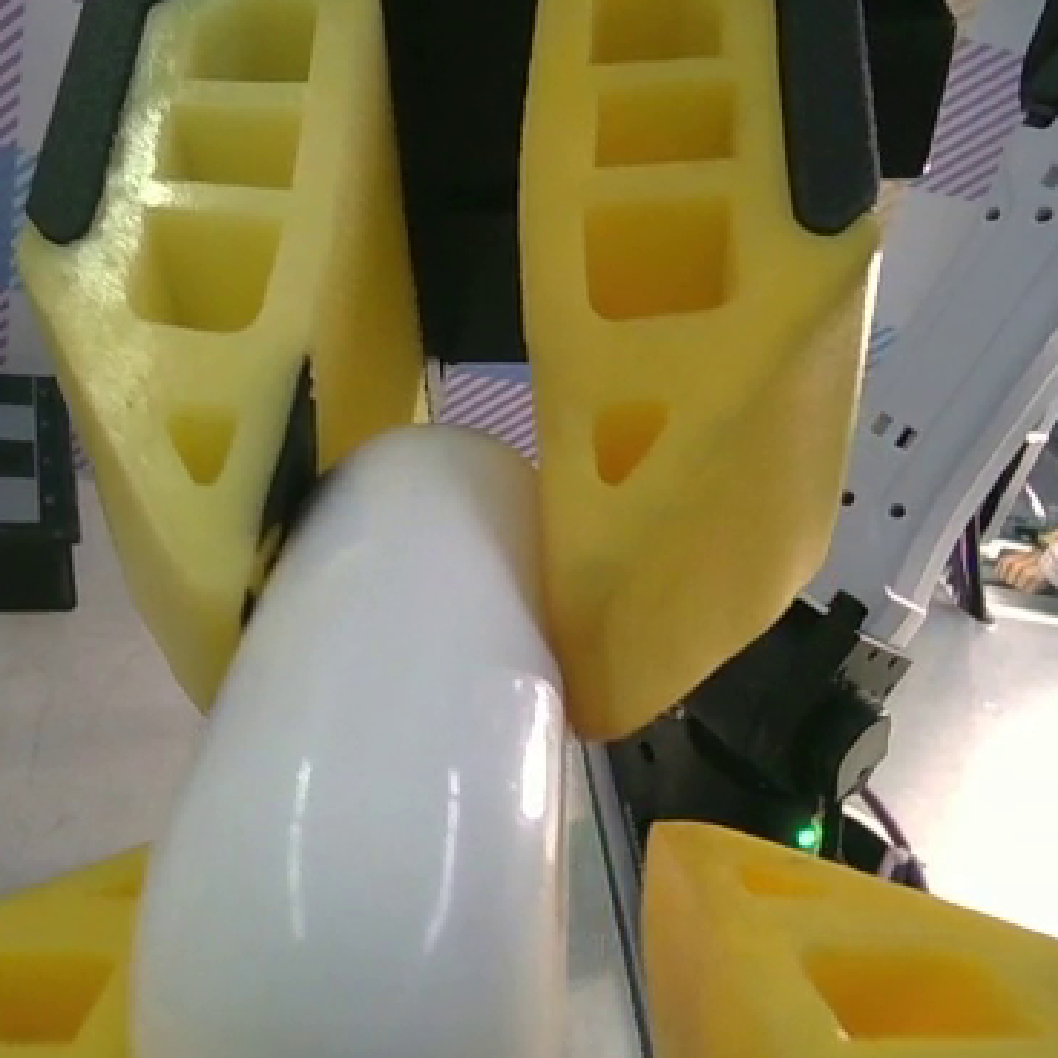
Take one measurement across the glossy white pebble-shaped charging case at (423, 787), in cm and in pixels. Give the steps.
Real size ≈ 2.2 cm
Edge pixels: (188, 787), (562, 787)
Apparent size = 562 - 188 = 374 px
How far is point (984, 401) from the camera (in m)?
0.392
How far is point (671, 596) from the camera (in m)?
0.077
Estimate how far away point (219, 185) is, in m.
0.089
